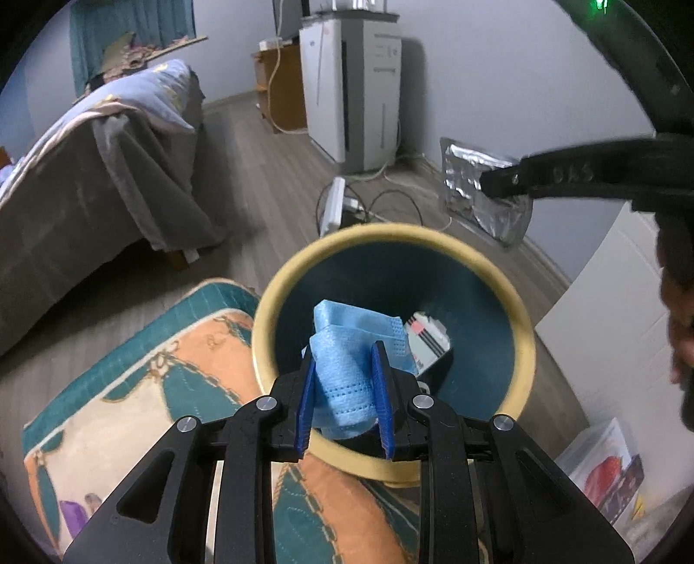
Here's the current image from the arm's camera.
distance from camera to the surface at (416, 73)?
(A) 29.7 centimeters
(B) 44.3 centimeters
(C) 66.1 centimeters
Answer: C
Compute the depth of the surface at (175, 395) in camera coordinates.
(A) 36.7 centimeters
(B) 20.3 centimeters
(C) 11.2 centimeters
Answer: B
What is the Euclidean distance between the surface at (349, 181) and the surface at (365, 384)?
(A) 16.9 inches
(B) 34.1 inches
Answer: B
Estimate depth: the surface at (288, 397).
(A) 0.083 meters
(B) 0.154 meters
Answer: A
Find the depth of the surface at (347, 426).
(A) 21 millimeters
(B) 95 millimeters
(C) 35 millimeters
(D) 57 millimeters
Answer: B
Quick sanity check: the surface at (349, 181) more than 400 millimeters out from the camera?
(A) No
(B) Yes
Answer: B
